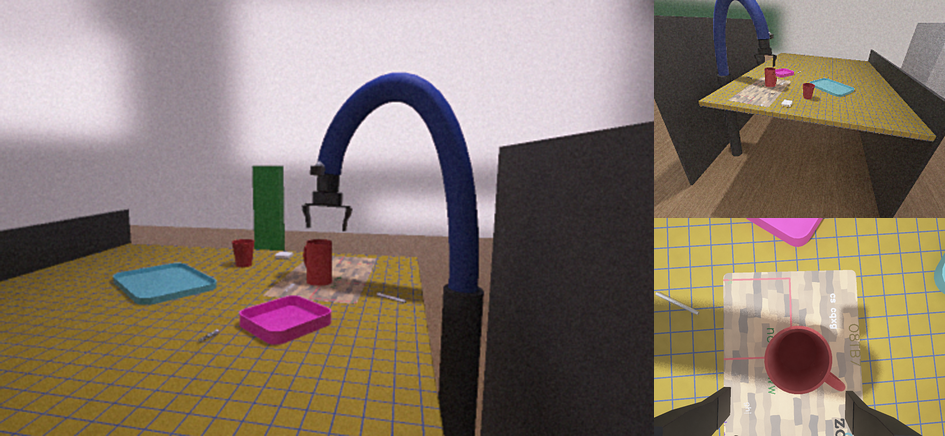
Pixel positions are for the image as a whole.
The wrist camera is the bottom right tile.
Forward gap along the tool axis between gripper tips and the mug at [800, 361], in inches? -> Still 5.2 inches.
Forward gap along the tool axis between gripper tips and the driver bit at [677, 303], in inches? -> Still 5.1 inches.
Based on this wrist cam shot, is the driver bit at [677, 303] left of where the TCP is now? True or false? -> True
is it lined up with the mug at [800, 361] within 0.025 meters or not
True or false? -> True
